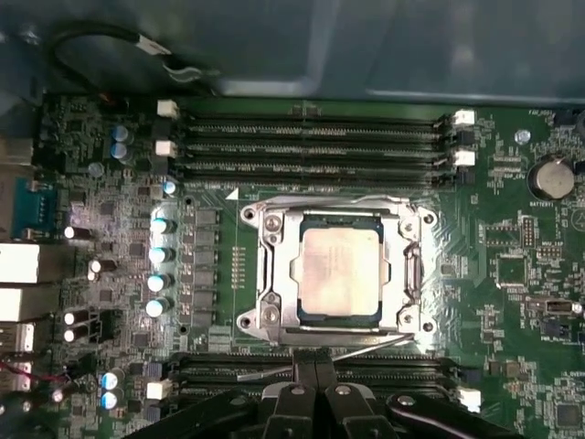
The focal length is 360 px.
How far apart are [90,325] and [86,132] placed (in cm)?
10.0

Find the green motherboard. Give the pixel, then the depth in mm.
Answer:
[512,274], 190 mm

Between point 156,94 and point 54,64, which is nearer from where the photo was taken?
point 54,64

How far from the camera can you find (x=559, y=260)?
0.628 ft

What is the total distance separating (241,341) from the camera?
18.5 centimetres

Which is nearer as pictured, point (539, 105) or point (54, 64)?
point (54, 64)

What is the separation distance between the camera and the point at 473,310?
189 mm

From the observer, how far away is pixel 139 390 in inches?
7.17

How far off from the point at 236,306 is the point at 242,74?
11.7 centimetres

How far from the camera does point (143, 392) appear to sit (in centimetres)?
18.2

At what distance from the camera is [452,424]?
0.315 ft

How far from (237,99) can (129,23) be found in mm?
65

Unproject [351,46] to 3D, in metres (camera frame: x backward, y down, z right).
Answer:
(-0.147, -0.072, 0.025)

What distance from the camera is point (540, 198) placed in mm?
192

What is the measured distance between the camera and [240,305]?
186 millimetres

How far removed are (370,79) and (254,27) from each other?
0.208ft

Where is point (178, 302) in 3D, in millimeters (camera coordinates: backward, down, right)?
(-185, 40, -57)

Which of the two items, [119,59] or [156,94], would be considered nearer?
[119,59]
